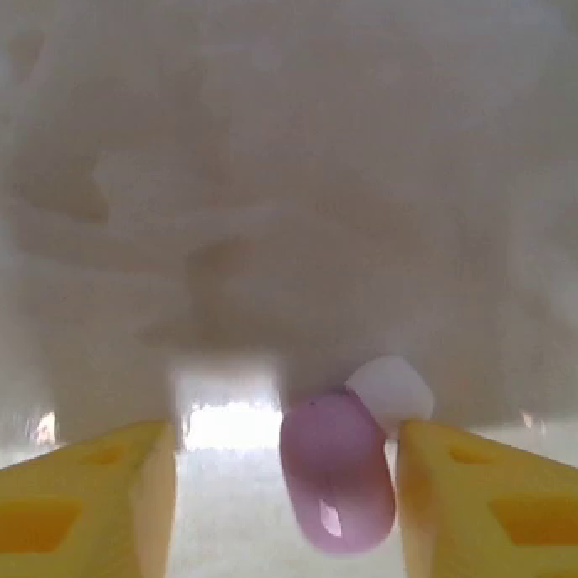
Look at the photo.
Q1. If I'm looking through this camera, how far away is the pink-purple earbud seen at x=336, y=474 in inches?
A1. approximately 3.4 inches

